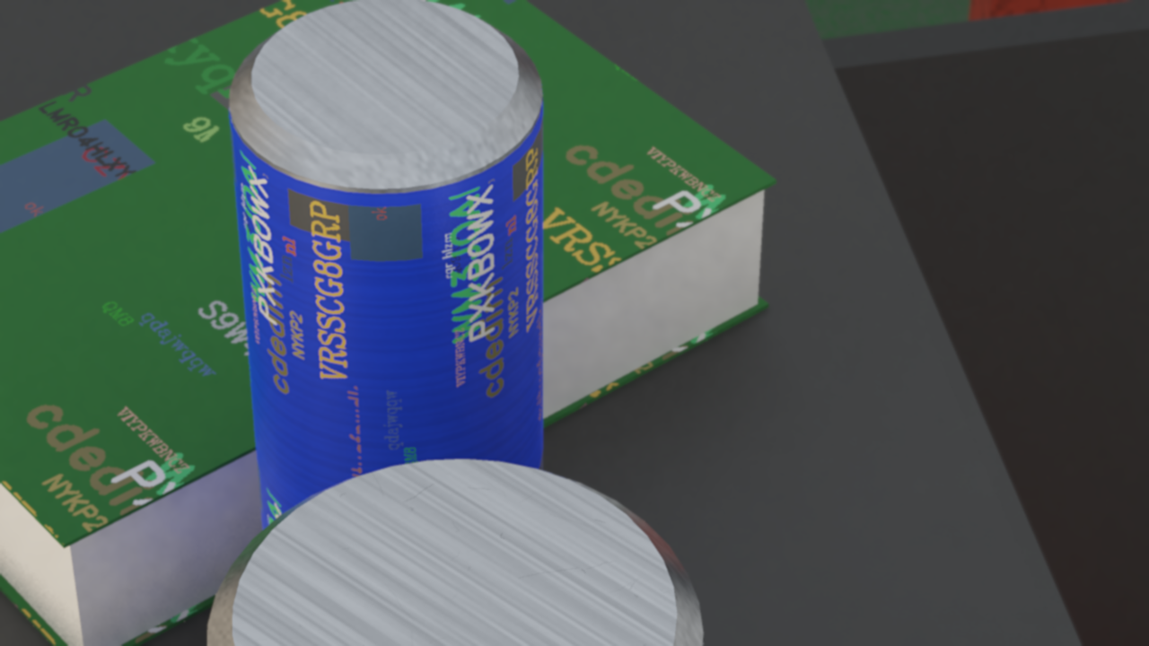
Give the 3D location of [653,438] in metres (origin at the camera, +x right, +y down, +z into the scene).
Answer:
(0.016, 0.024, 0.655)

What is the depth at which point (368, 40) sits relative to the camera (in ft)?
1.75

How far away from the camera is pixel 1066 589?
56.41 inches

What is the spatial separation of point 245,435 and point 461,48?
108 mm

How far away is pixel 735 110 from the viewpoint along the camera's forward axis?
744 mm

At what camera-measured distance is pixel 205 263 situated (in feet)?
2.11

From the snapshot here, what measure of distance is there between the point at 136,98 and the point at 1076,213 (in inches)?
26.41

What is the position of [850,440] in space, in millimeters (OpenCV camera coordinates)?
(58, 25, 655)

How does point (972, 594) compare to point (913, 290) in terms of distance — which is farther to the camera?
point (913, 290)

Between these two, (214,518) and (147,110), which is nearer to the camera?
(214,518)

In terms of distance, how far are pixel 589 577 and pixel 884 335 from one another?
0.23m

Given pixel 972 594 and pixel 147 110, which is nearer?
pixel 972 594

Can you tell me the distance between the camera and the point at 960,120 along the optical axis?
48.77 inches

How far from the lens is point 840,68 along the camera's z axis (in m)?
1.21

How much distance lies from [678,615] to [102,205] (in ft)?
0.77

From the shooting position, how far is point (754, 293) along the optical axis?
0.69m

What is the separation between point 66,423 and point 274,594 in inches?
5.94

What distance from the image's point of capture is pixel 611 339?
65.9 centimetres

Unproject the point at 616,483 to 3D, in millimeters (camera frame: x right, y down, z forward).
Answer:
(9, 33, 645)

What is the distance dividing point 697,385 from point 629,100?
0.07 m

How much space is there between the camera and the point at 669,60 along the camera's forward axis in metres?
0.76
